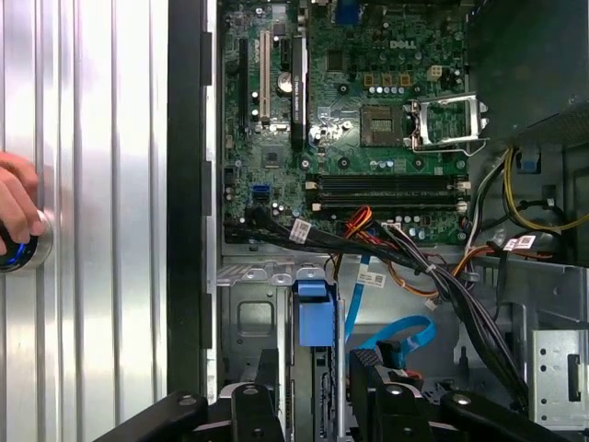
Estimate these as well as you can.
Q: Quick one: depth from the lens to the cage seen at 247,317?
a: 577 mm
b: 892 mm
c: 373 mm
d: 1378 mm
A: c
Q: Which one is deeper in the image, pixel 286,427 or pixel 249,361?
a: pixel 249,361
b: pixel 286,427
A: a
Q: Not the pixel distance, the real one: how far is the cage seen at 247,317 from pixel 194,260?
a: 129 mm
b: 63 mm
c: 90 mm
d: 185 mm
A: d
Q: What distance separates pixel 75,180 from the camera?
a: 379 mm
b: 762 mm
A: a
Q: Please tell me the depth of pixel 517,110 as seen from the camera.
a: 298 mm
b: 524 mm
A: a
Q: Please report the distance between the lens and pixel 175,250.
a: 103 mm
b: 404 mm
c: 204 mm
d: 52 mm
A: c
